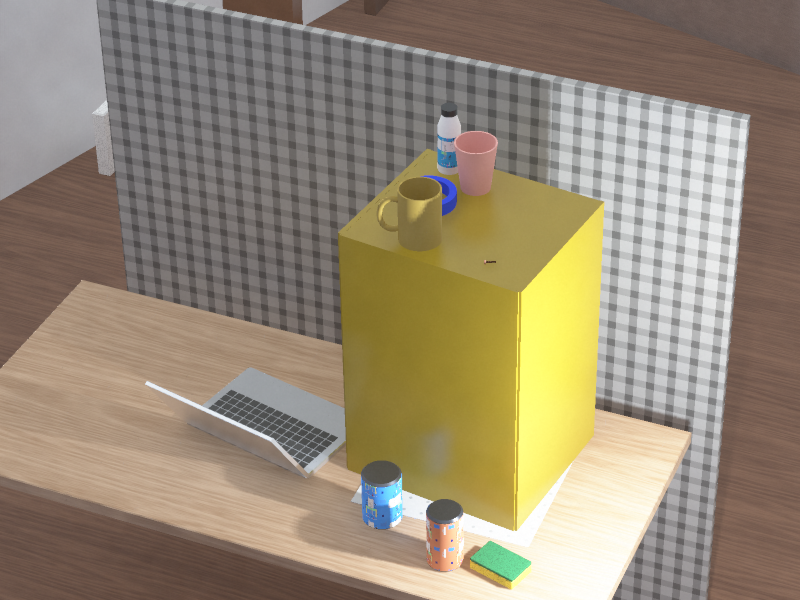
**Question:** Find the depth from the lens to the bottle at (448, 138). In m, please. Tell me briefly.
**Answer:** Depth: 4.06 m.

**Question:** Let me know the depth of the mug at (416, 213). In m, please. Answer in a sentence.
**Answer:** The mug at (416, 213) sits about 3.87 m away.

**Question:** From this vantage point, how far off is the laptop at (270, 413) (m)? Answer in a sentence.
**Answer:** It's roughly 4.40 m from the lens.

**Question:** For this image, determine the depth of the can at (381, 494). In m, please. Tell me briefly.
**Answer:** About 4.08 m.

